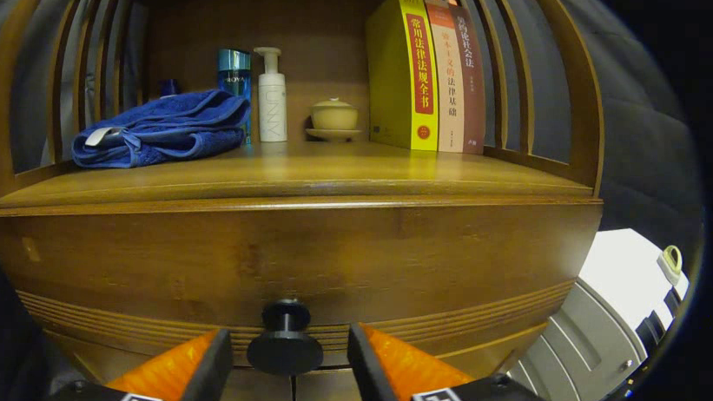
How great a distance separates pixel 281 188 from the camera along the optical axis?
0.133 meters

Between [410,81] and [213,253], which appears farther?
[410,81]

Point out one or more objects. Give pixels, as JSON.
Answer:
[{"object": "drawer knob", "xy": [283, 339]}, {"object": "table", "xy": [290, 172]}]

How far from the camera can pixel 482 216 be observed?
0.158 meters

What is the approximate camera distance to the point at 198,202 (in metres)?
0.123

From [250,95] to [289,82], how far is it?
7.8 centimetres

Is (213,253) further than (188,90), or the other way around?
(188,90)

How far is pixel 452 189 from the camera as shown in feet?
0.498

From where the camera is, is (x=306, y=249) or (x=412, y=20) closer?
(x=306, y=249)

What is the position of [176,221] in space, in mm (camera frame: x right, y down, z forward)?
(-89, 12, 119)

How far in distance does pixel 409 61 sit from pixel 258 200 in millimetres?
292

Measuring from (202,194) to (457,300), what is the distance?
6.99 inches

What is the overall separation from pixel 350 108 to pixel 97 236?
392 mm

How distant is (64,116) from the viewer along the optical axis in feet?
0.599

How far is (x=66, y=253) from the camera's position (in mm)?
103

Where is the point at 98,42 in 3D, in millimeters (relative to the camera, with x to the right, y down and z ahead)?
(-341, -283, 198)

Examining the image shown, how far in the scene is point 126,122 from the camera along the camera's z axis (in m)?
0.206

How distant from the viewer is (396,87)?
35.9 cm
